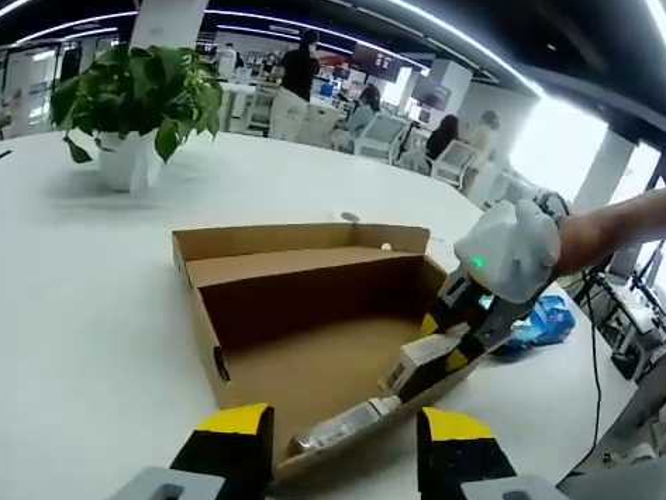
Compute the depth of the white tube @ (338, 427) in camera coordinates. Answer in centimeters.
20.9
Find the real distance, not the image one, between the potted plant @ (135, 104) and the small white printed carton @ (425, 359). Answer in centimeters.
53.2
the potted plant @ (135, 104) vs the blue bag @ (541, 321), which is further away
blue bag
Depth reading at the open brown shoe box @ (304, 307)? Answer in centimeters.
30.9
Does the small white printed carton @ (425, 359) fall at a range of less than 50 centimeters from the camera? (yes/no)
yes
